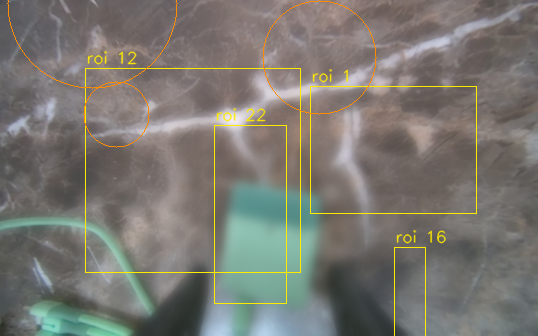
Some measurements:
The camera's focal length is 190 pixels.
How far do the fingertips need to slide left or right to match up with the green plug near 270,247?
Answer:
Looks like 0.2 cm to the right.
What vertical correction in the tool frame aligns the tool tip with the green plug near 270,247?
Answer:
Target offset 2.2 cm up.
